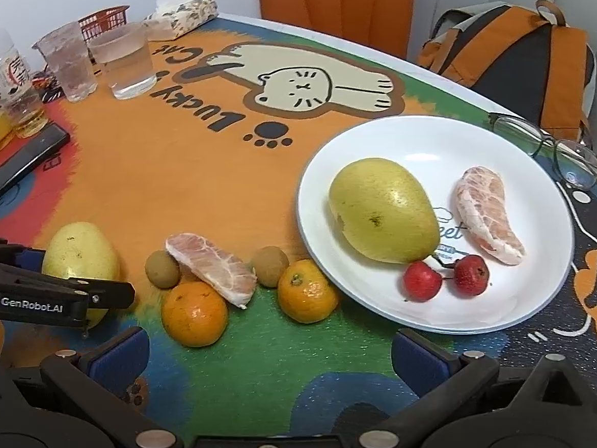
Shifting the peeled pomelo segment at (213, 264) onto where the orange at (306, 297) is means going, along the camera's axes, 2.3in right, 0.7in down and 1.0in back.
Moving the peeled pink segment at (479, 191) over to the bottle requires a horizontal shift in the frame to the left.
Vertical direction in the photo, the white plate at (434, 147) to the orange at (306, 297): down.
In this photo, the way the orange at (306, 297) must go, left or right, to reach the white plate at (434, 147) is right.
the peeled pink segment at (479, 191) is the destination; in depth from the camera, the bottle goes closer
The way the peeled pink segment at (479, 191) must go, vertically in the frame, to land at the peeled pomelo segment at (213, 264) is down.
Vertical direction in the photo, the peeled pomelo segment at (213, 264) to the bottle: up.
